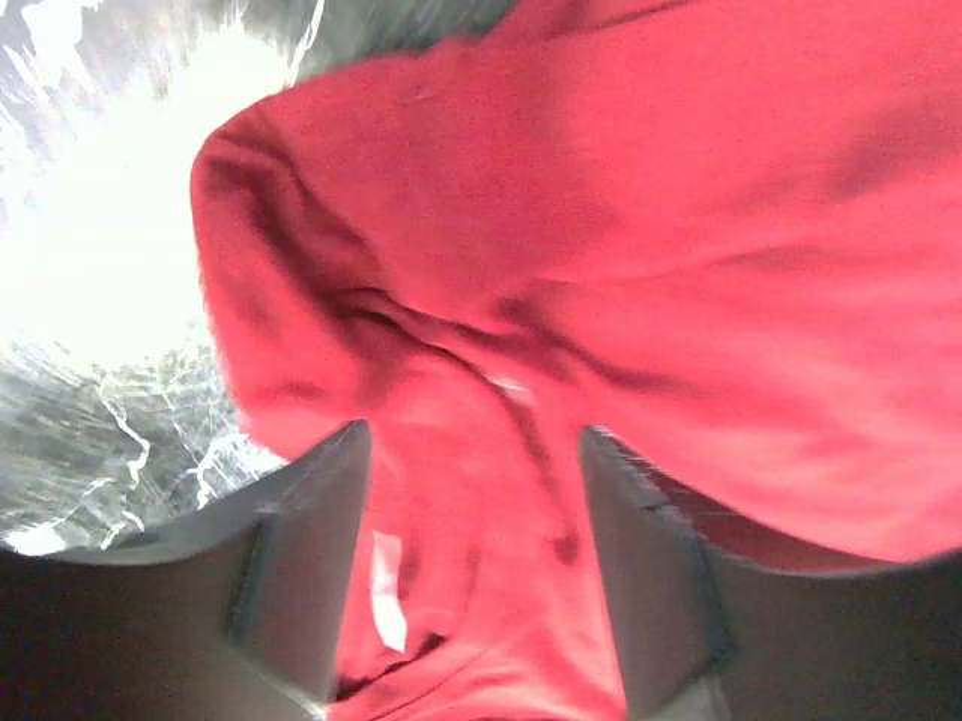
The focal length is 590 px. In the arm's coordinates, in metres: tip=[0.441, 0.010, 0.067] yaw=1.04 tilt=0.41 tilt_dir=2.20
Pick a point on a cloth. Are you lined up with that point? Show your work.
Cloth: pixel (666, 224)
Where the gripper would land: (451, 350)
Error right in the image ≈ 0.064 m
Error up in the image ≈ 0.042 m
Image right, in the arm's axes = (cos(yaw), sin(yaw)) = (cos(1.04), sin(1.04)) = (0.506, 0.862)
Image up, in the arm's axes = (-sin(yaw), cos(yaw)) = (-0.862, 0.506)
Move = error right × image right + error up × image up = 0.064 × (0.506, 0.862) + 0.042 × (-0.862, 0.506) = (-0.004, 0.076) m
New position = tip + move = (0.441, 0.010) + (-0.004, 0.076) = (0.437, 0.086) m
Length of the move = √((-0.004)² + 0.076²) = 0.076 m
Lined up (within 0.02 m)? 0.076 ≥ 0.02, so no
